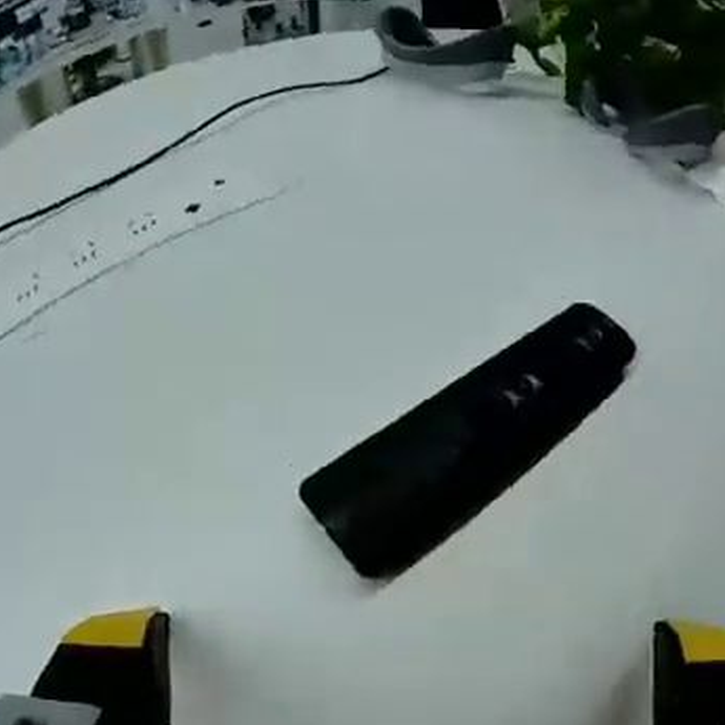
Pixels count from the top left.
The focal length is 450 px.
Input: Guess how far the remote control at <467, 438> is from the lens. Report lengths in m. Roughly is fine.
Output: approx. 0.15 metres
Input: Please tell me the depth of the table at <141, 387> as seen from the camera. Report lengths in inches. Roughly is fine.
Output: approx. 6 inches
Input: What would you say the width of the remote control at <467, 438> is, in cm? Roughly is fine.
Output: approx. 4 centimetres
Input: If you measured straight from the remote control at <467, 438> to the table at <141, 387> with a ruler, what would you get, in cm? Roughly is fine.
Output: approx. 13 centimetres
